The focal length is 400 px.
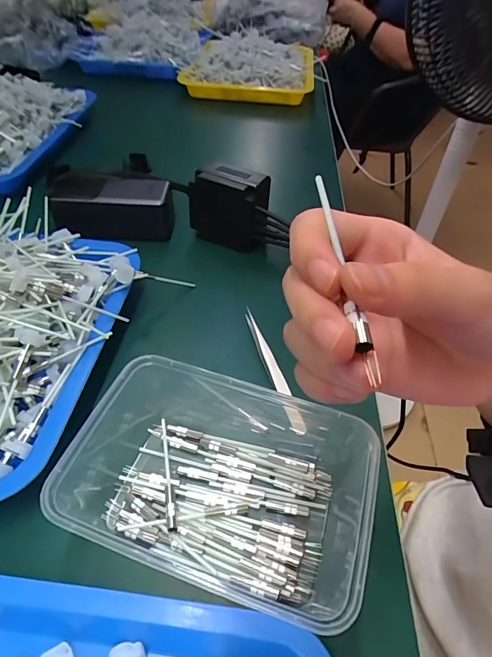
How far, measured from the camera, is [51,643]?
0.704 feet

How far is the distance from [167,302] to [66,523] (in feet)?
0.758

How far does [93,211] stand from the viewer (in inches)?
17.65

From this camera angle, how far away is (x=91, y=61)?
0.842m

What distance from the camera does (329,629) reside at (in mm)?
177

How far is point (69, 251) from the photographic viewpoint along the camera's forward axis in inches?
15.47

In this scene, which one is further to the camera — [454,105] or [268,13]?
[268,13]

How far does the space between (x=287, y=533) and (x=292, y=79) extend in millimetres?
829

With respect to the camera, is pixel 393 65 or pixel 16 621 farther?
pixel 393 65

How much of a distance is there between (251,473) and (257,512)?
2.6 cm

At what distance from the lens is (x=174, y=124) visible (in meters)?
0.811

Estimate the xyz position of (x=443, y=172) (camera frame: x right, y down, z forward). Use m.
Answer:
(0.369, -0.292, 0.754)

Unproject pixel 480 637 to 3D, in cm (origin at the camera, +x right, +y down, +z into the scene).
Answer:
(15.6, 20.5, 26.7)

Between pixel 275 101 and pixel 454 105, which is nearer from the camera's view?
pixel 454 105

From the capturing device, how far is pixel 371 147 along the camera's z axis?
5.191 feet

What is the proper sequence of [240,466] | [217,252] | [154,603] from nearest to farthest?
[154,603] → [240,466] → [217,252]

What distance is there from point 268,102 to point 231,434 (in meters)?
0.694

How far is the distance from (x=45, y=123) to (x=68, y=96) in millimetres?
99

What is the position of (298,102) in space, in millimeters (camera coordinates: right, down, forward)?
(100, -433, 771)

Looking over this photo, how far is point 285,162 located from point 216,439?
0.531 meters

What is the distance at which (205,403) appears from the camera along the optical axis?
0.310m

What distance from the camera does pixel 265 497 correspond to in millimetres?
271

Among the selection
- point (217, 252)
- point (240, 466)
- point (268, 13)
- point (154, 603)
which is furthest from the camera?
point (268, 13)
